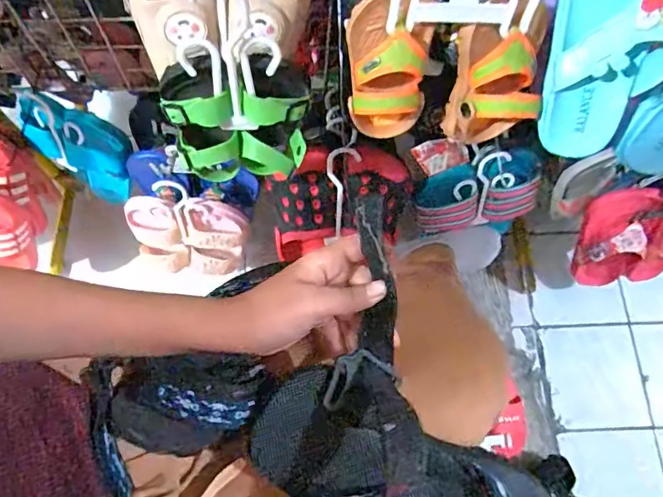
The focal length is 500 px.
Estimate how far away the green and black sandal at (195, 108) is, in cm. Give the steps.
Endpoints: (190, 56), (220, 181)
Real size ≈ 13.1 cm
Size in the image = √((220 − 190)² + (181 − 56)²) = 129 px
Distance from the camera = focal length × real size / size in the image = 500 × 13.1 / 129 = 50.8 cm
